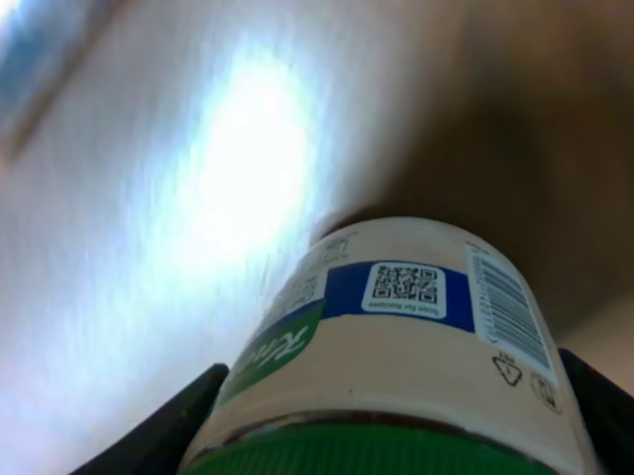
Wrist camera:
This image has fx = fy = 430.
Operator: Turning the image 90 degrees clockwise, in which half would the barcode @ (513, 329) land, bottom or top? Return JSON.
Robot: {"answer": "bottom"}
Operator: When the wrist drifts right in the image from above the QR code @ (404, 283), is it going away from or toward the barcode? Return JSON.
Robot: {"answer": "toward"}
